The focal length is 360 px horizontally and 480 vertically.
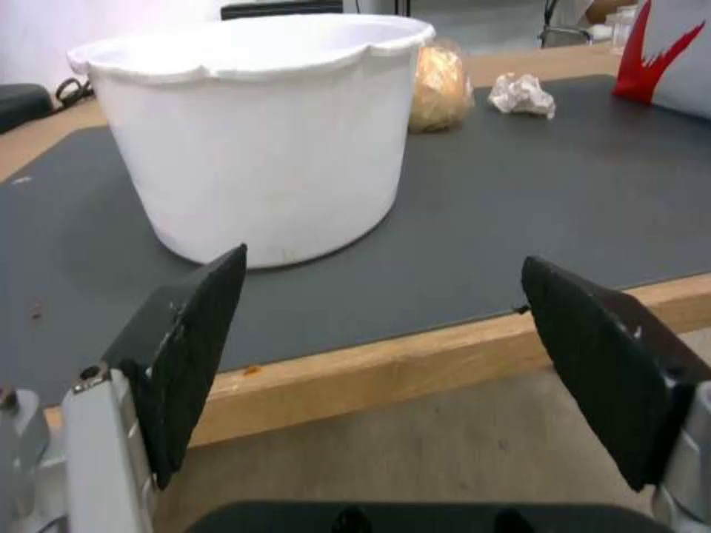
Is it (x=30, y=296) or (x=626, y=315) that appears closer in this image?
(x=626, y=315)

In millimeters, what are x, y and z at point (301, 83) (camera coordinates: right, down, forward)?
(-24, -62, 163)

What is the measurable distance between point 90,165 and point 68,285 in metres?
0.197

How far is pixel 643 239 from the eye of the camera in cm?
22.7

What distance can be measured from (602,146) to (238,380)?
0.367 meters

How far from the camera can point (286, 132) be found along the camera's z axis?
0.571 ft

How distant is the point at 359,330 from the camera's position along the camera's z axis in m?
0.179

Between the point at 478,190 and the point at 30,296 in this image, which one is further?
the point at 478,190

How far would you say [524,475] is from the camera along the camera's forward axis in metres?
0.951

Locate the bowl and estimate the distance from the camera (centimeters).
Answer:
(252, 134), 17.0 centimeters

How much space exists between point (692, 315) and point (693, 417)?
6.90 inches

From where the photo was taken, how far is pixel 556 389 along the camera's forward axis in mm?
1145

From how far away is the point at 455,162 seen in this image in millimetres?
329

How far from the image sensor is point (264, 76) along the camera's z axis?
0.155 m

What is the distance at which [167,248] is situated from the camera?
241mm

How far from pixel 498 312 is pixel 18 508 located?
0.597 feet

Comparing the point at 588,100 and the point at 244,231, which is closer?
the point at 244,231

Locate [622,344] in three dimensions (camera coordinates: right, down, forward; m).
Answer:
(0.062, 0.014, 0.082)
